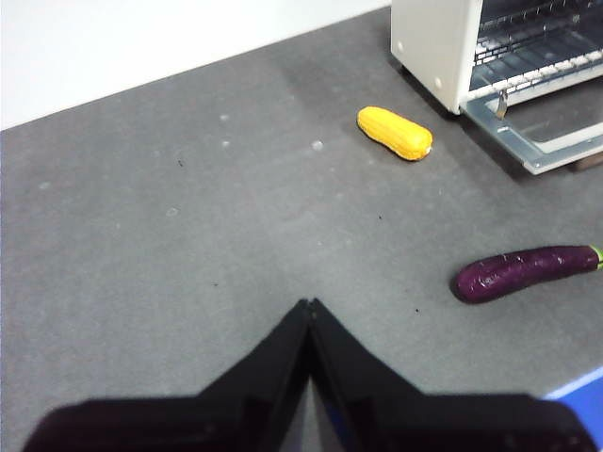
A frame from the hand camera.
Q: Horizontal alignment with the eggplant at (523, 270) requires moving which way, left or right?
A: Right for the eggplant at (523, 270).
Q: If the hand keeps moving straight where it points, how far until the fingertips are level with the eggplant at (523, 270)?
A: Still 27 cm.
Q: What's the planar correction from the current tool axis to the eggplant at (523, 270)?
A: Go 21 cm right and 12 cm down.
